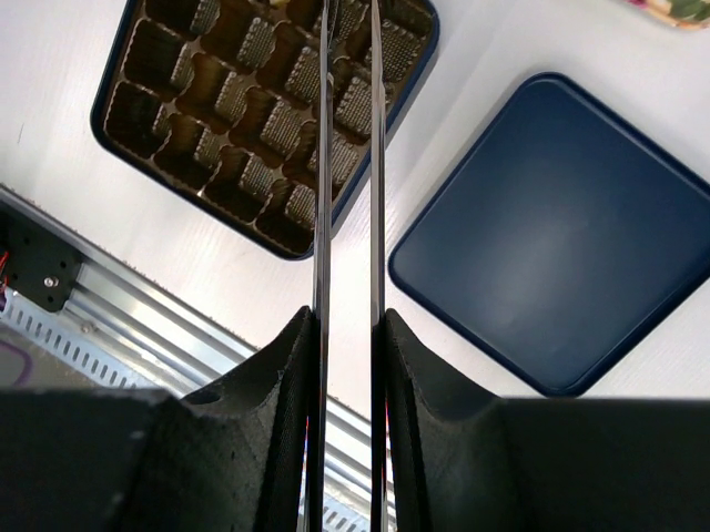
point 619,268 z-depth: 312 mm.
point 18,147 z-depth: 375 mm.
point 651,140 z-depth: 287 mm.
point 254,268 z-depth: 364 mm.
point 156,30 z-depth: 292 mm.
